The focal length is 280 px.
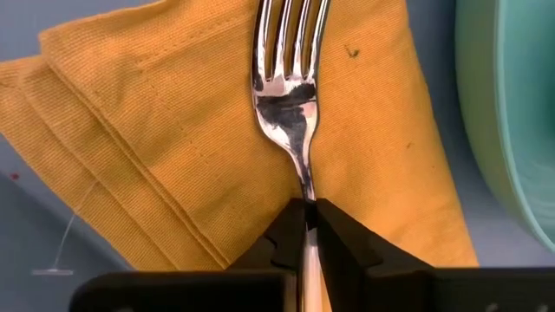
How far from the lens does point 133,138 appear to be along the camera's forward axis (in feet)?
0.240

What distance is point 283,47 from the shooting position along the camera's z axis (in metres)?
0.090

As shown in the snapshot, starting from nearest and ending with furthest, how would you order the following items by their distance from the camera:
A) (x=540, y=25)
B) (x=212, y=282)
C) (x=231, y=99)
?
(x=212, y=282) → (x=231, y=99) → (x=540, y=25)

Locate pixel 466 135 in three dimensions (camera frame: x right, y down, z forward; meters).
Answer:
(0.082, -0.010, 0.123)

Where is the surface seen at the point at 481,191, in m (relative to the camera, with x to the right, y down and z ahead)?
(0.098, 0.016, 0.135)

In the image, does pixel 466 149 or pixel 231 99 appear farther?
pixel 466 149

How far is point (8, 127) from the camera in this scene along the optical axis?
0.066 m

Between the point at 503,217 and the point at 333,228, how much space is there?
0.121 m

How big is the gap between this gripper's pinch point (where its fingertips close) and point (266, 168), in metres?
0.025

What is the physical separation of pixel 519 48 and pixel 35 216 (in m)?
0.188

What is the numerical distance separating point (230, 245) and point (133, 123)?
0.050m

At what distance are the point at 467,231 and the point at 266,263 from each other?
120 mm

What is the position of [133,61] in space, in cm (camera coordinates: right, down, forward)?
(-3.7, -2.4, 6.9)

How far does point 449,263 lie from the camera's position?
0.431ft

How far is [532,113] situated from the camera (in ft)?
0.435

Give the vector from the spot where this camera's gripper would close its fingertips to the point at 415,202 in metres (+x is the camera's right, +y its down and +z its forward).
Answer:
(0.047, -0.001, 0.008)

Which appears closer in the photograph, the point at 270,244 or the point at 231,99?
the point at 270,244

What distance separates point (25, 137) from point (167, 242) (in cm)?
4.5

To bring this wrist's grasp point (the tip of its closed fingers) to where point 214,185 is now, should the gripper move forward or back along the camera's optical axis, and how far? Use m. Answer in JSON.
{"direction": "back", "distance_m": 0.019}

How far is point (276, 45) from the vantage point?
89mm

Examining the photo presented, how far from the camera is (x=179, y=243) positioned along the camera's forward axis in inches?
3.48

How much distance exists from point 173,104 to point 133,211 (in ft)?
0.107

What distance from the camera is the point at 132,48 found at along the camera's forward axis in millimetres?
69

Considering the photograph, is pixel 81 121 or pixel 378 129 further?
pixel 378 129

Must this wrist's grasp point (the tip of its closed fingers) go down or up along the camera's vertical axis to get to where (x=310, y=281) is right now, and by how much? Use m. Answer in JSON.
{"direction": "down", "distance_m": 0.026}

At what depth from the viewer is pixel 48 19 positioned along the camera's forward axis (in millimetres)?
71

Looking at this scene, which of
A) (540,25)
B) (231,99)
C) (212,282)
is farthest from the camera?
(540,25)
